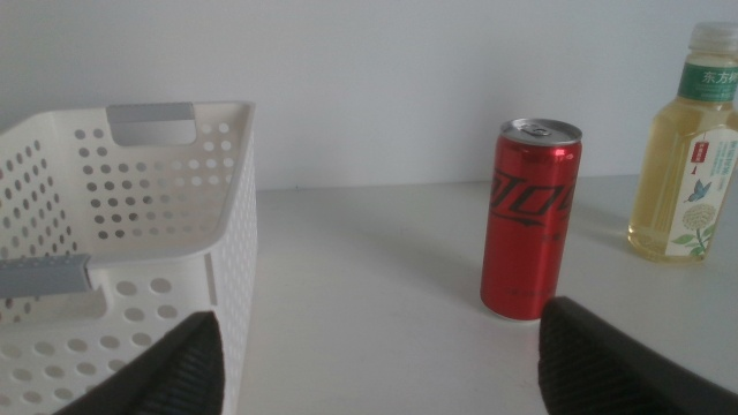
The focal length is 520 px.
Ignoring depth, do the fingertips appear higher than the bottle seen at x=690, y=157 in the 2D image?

nope

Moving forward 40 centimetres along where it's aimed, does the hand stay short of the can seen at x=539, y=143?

nope

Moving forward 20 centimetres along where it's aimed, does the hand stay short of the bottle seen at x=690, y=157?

yep

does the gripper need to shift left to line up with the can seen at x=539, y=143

nope

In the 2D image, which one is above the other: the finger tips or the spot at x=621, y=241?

the spot at x=621, y=241

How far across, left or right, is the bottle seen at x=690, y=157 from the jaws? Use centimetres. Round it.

27 centimetres right

